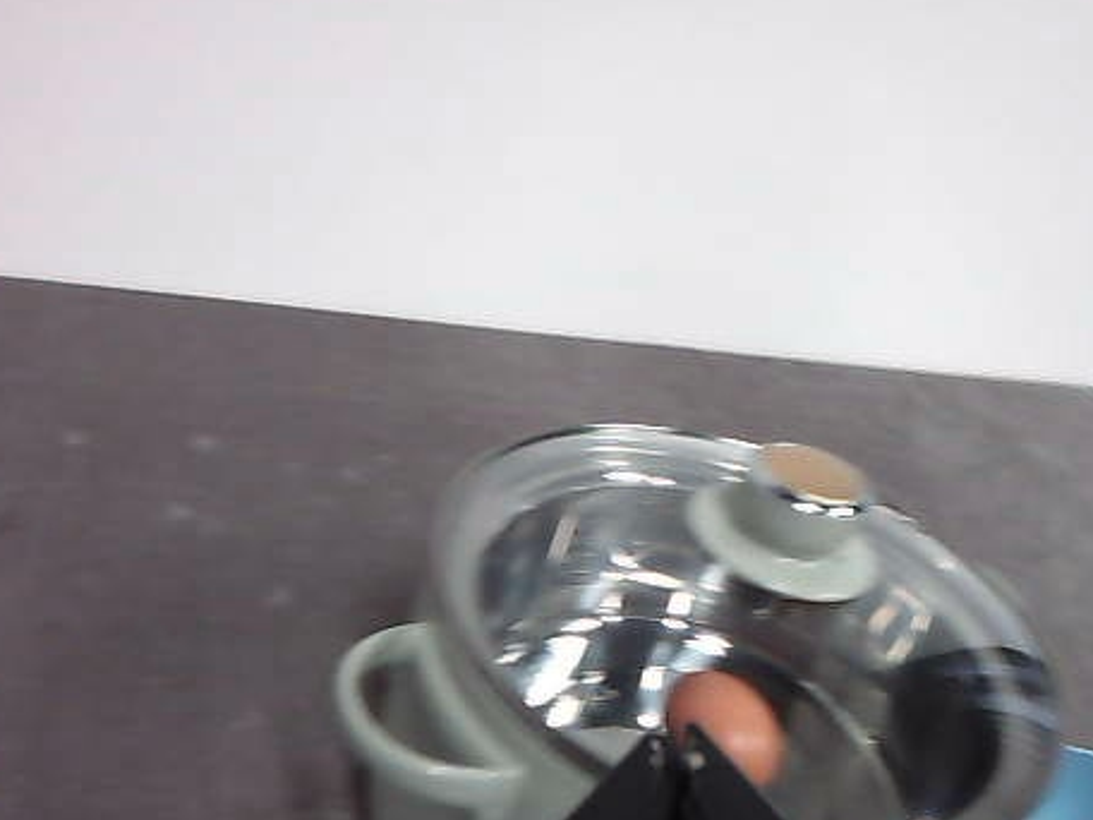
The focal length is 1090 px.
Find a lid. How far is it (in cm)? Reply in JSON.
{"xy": [617, 562], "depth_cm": 46.9}
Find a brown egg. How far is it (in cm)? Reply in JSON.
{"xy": [717, 701], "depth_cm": 43.3}
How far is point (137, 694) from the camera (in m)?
0.460
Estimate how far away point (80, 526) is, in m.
0.538
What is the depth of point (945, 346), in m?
1.112
